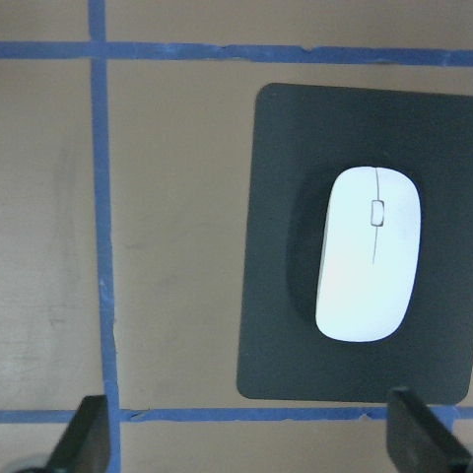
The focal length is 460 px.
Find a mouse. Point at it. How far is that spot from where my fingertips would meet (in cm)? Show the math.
Where the fingertips would meet: pixel (244, 401), depth ≈ 16.0 cm
Mouse: pixel (370, 253), depth ≈ 27.5 cm
Forward = object depth − fingertip depth = 27.5 − 16.0 = 11.5 cm
Right of the fingertips ≈ 8.3 cm
Down from the fingertips ≈ -4.7 cm
Distance = √(forward² + right² + down²) = √(11.5² + 8.3² + (-4.7)²) = 14.9 cm
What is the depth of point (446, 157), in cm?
28.8
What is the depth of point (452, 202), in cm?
29.4
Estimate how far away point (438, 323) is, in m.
0.310
